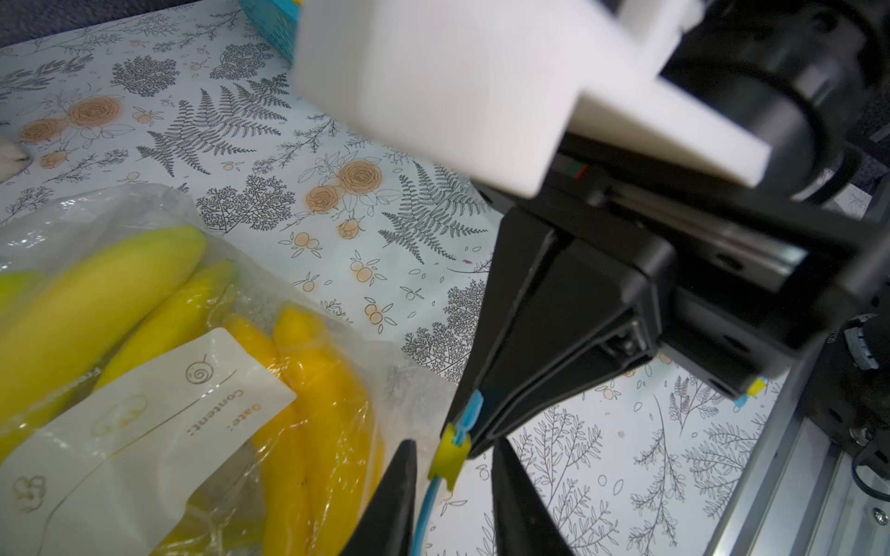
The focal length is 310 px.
Measured from the fingertips, the yellow slider at (450, 457) is 2 millimeters away.
